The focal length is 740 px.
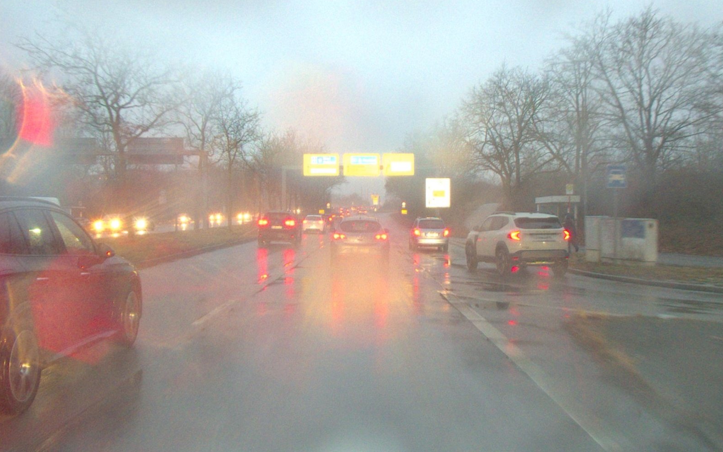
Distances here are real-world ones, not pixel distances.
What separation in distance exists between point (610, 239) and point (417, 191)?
169ft

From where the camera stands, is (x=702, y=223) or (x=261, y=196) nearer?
(x=702, y=223)

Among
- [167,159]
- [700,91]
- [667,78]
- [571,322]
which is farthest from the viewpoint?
[167,159]

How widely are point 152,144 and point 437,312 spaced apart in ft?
103

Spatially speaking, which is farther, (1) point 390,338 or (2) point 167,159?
(1) point 390,338

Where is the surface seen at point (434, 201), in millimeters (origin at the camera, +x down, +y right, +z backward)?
(-2358, 7227, -72980)

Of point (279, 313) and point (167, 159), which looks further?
point (279, 313)

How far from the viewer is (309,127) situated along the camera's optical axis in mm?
72385

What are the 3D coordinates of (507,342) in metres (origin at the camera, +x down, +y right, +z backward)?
(1.38, 1.82, -9.15)

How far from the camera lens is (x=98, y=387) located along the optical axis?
659 centimetres

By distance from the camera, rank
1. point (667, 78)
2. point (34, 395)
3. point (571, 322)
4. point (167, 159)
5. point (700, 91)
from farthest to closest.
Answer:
point (167, 159) → point (667, 78) → point (700, 91) → point (571, 322) → point (34, 395)

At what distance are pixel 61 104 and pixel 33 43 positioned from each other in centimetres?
457

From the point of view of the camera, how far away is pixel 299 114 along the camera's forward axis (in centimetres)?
7218

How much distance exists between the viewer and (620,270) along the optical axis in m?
19.3

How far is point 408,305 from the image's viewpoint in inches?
2867

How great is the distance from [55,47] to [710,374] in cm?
3313

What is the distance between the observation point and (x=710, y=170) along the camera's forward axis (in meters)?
30.6

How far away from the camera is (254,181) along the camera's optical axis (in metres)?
72.2

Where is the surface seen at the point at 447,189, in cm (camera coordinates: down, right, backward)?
(-349, 859, -7296)

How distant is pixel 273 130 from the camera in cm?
7208

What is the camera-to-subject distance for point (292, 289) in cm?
7267

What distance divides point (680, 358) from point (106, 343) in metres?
5.97

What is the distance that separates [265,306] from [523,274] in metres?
55.8
